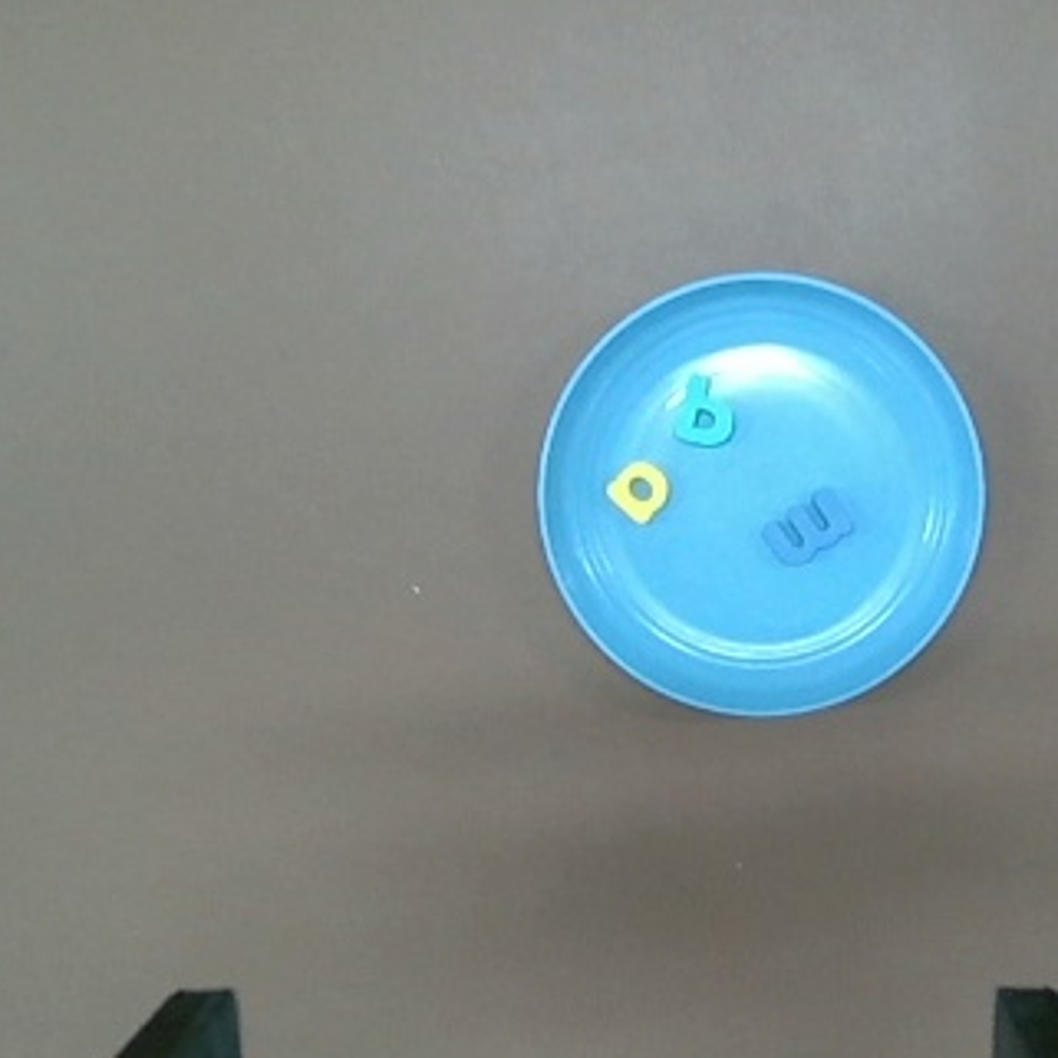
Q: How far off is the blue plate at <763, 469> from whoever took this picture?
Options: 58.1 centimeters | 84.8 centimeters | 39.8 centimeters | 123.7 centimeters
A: 58.1 centimeters
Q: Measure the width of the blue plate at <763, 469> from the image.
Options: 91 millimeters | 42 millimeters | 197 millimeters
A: 197 millimeters
